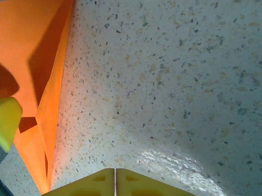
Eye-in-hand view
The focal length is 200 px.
**Question:** Along the gripper's forward direction, how far do the fingertips have left to the folded orange paper at (26, 49)? (Unit: centimetres) Roughly is fine. Leave out the unit.
**Answer:** 11

**Question:** Sideways, where's the folded orange paper at (26, 49) compared to the fingertips? (Unit: centimetres) Roughly is fine. Leave out the unit. Positive means right.
**Answer:** -8

**Question:** State the up/down offset of the folded orange paper at (26, 49) from the gripper's pointing line in the tool frame. (Unit: centimetres) Roughly is fine. Leave out the unit. Positive means up.
**Answer:** 4

